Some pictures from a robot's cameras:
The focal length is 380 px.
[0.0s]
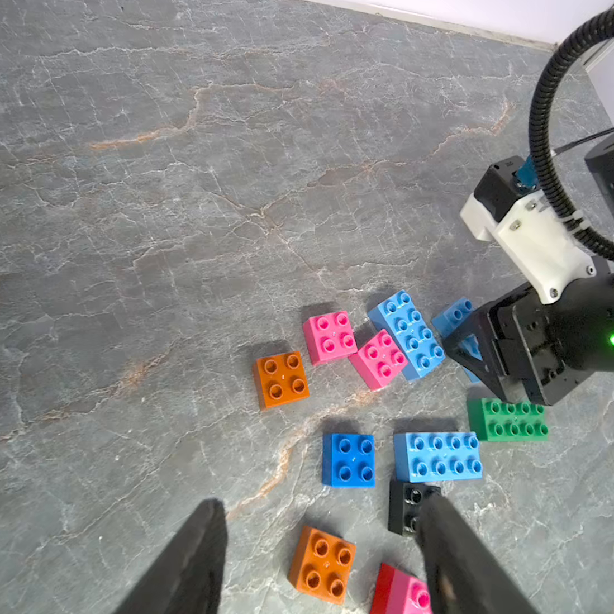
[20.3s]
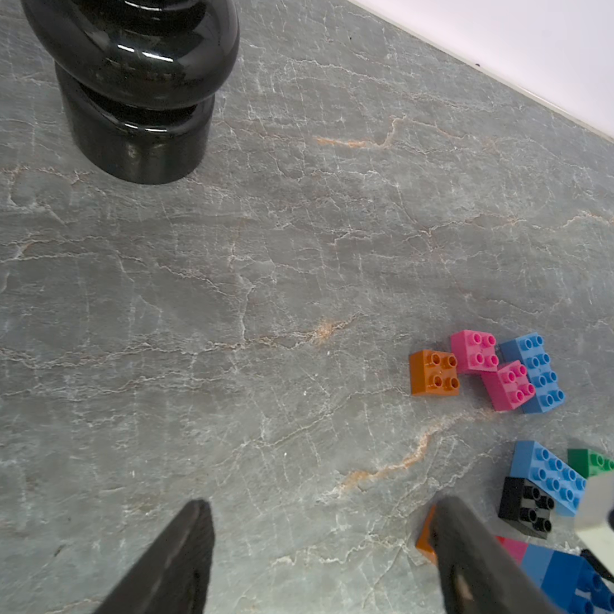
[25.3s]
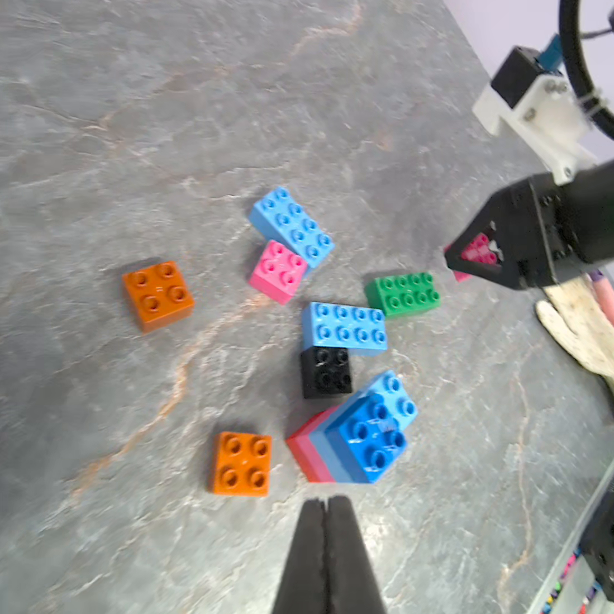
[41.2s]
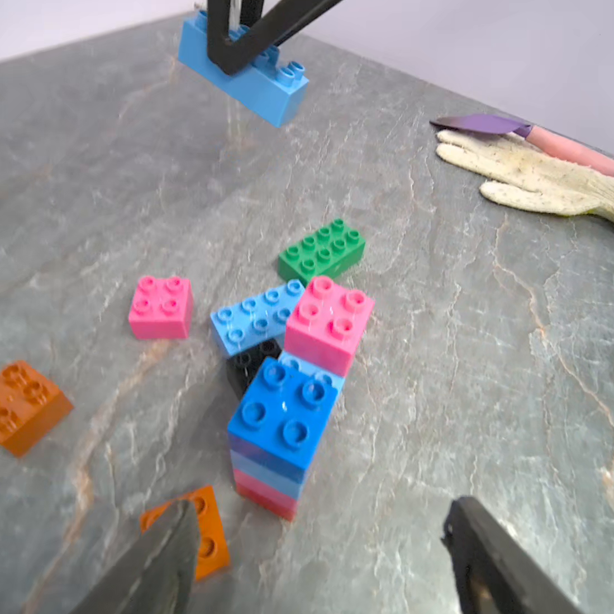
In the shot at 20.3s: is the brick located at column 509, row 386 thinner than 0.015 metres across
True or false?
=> false
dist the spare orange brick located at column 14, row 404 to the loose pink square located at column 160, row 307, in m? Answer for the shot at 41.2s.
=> That's roughly 0.083 metres.
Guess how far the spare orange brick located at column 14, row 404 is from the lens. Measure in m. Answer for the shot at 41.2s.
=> Close to 0.187 metres.
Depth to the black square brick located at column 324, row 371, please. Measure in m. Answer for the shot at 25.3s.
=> I'd estimate 0.267 metres.
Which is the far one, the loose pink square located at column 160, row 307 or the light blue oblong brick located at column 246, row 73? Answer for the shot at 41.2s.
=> The more distant is the loose pink square.
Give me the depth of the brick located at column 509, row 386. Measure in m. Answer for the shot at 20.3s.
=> About 0.323 metres from the camera.
